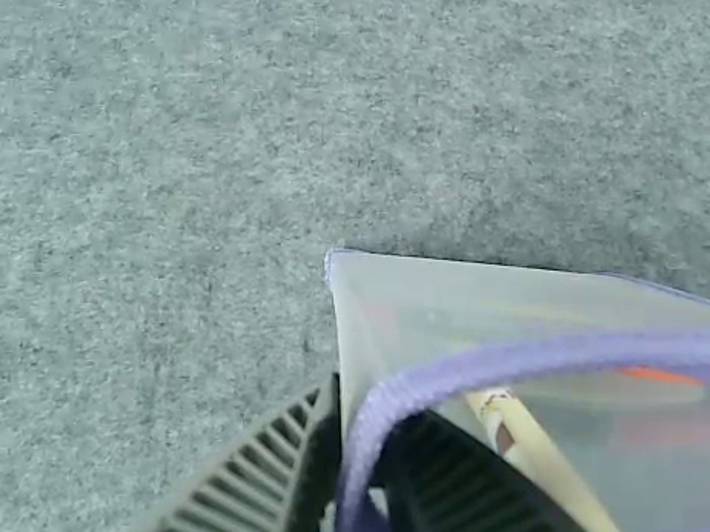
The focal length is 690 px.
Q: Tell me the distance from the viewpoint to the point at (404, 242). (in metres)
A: Around 0.314 m.
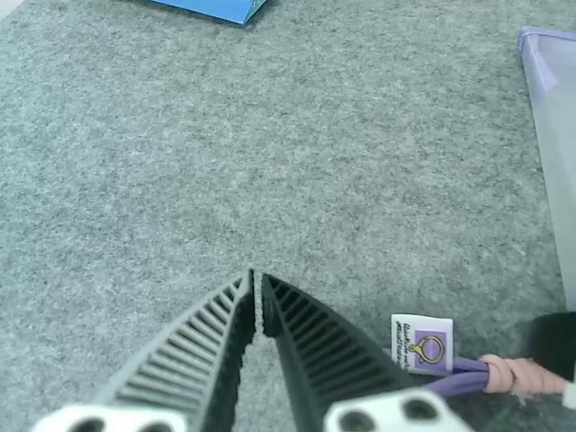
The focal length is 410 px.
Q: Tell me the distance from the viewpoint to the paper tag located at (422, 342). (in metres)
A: Around 0.198 m.
